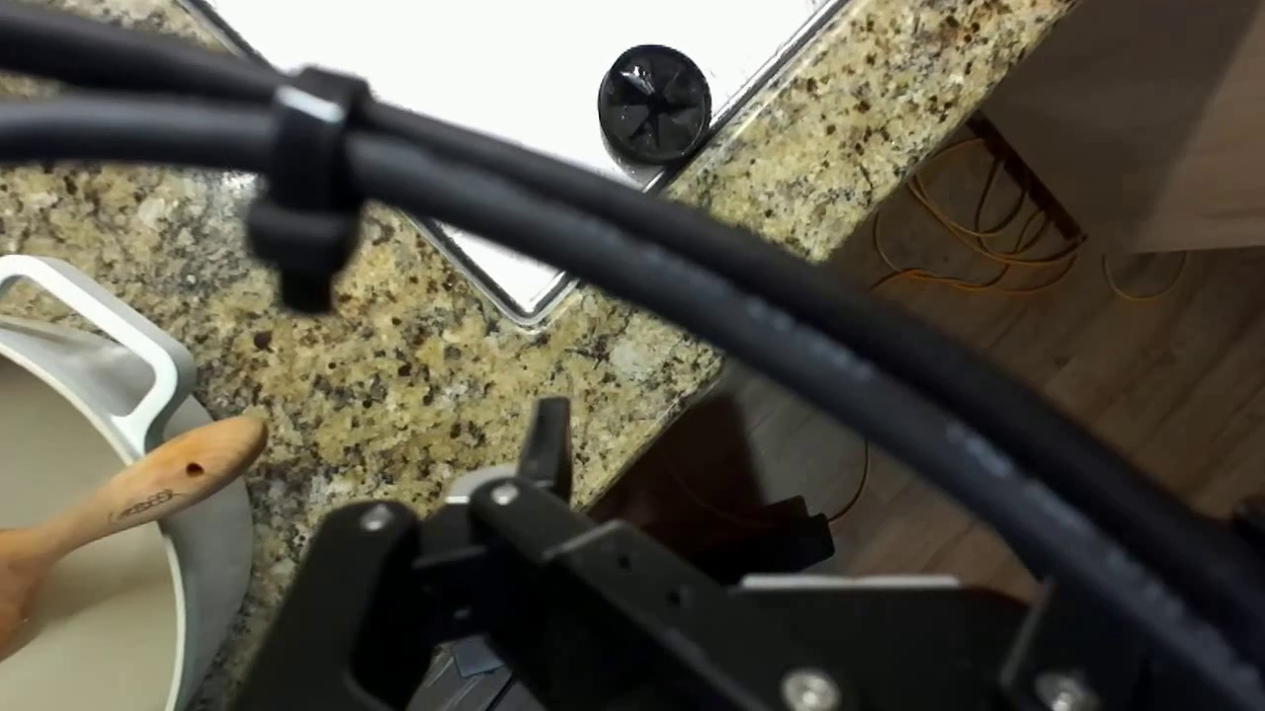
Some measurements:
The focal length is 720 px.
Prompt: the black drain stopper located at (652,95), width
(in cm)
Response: 6.0 centimetres

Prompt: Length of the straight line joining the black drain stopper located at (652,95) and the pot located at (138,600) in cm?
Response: 37.3 centimetres

